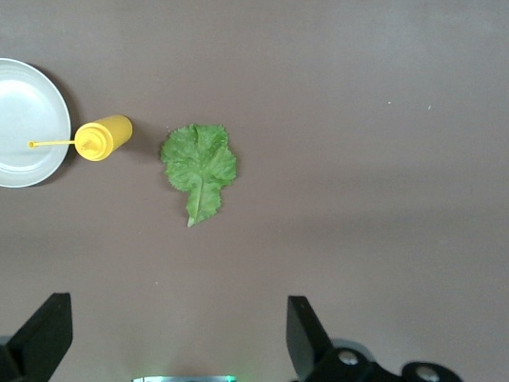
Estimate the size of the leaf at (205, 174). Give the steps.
Real span ≈ 14.0 cm
Edges: (185, 126), (219, 206)
Span in pixels = sqrt((219 - 185)^2 + (206 - 126)^2) = 87 px
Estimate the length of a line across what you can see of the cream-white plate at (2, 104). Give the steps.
Real span ≈ 19.6 cm
Edges: (6, 59), (6, 186)
Span in pixels = 186 - 59 = 127 px
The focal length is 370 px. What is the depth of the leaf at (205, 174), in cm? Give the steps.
Distance = focal length * real span / span in pixels = 370 * 14.0 / 87 = 59.5 cm
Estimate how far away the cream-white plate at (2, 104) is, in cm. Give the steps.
Distance = focal length * real span / span in pixels = 370 * 19.6 / 127 = 57.1 cm
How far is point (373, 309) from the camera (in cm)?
65.8
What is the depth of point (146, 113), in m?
0.583
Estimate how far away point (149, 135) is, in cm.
59.1
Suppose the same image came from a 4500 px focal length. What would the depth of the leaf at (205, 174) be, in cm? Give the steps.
Distance = focal length * real span / span in pixels = 4500 * 14.0 / 87 = 724.1 cm
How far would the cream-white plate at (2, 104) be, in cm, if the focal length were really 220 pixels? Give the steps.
Distance = focal length * real span / span in pixels = 220 * 19.6 / 127 = 34.0 cm
